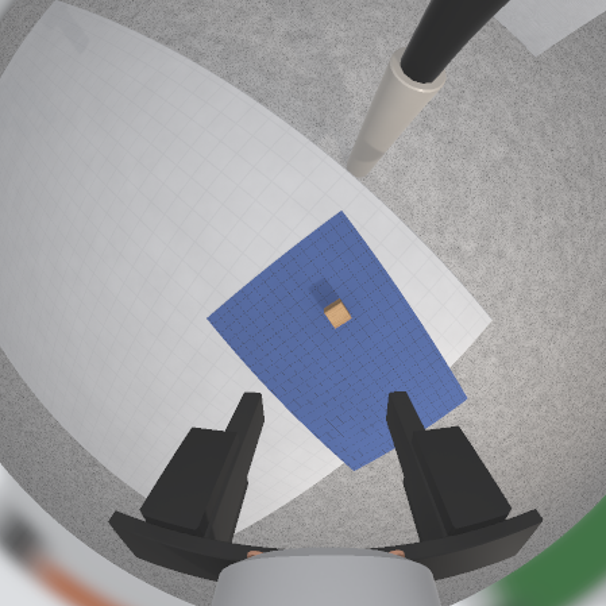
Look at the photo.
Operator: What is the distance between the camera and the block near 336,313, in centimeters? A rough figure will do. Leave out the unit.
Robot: 38
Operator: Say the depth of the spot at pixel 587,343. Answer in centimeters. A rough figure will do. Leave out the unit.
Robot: 105
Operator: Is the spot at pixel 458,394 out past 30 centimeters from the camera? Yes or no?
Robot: yes
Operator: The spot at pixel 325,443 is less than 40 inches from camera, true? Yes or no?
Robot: yes
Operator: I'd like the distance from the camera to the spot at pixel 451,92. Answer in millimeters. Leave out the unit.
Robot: 839
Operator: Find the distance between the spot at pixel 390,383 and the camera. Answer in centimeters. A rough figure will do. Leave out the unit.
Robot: 43
